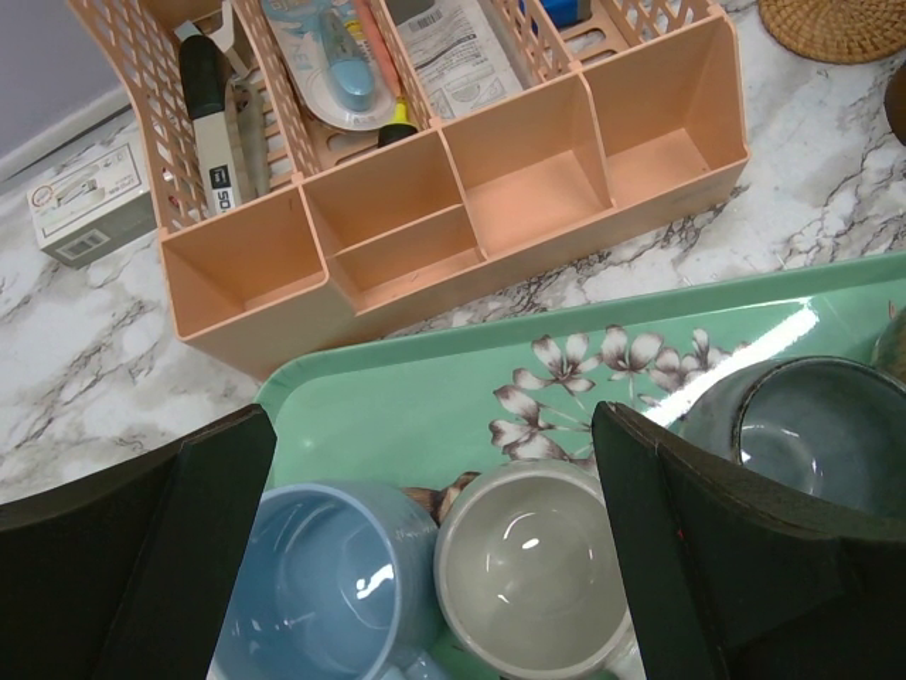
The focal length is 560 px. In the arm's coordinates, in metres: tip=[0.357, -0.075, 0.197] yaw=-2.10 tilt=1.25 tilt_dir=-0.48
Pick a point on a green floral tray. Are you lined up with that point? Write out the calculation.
Green floral tray: at (419, 410)
Where the gripper would land if lowered vertically: (478, 472)
Gap right in the picture ≈ -0.044 m
Gap up in the picture ≈ 0.049 m
Picture right, in the arm's axes = (cos(yaw), sin(yaw)) = (cos(-2.10), sin(-2.10)) = (-0.505, -0.863)
Picture up, in the arm's axes = (-sin(yaw), cos(yaw)) = (0.863, -0.505)
Move = gap right × picture right + gap up × picture up = -0.044 × (-0.505, -0.863) + 0.049 × (0.863, -0.505) = (0.065, 0.013) m
Goal = tip + move = (0.357, -0.075) + (0.065, 0.013) = (0.422, -0.062) m
Length of the move = √(0.065² + 0.013²) = 0.066 m
Lined up (within 0.02 m)? 0.066 ≥ 0.02, so no
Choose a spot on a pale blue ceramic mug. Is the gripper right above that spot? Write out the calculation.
Pale blue ceramic mug: at (331, 602)
Where the gripper would land if lowered vertically: (478, 472)
Gap right in the picture ≈ -0.093 m
Gap up in the picture ≈ -0.058 m
Picture right, in the arm's axes = (cos(yaw), sin(yaw)) = (cos(-2.10), sin(-2.10)) = (-0.505, -0.863)
Picture up, in the arm's axes = (-sin(yaw), cos(yaw)) = (0.863, -0.505)
Move = gap right × picture right + gap up × picture up = -0.093 × (-0.505, -0.863) + (-0.058) × (0.863, -0.505) = (-0.003, 0.110) m
Goal = tip + move = (0.357, -0.075) + (-0.003, 0.110) = (0.354, 0.035) m
Length of the move = √((-0.003)² + 0.110²) = 0.110 m
Lined up (within 0.02 m)? 0.110 ≥ 0.02, so no
